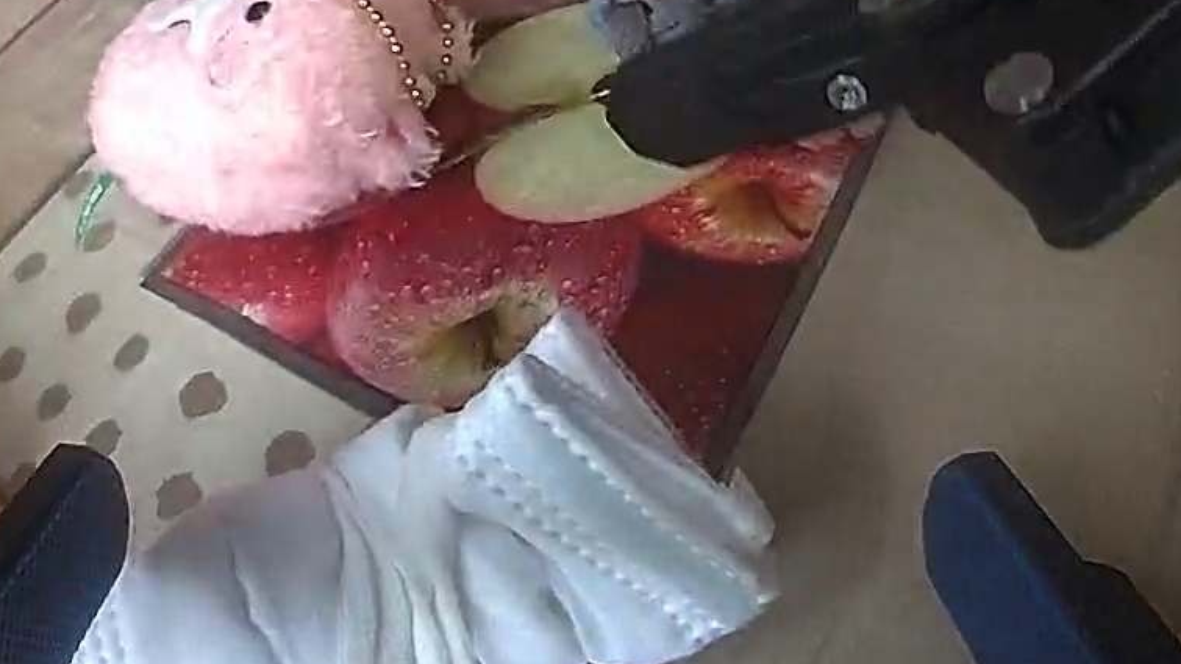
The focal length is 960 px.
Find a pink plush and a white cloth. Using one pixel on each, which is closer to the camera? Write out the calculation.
Pink plush: pixel (253, 105), depth ~ 16.0 cm
White cloth: pixel (331, 621), depth ~ 10.6 cm
Comparison: 10.6 < 16.0
Closer: white cloth
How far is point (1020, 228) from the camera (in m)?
0.153
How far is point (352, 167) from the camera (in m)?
0.167
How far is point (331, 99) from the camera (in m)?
0.161
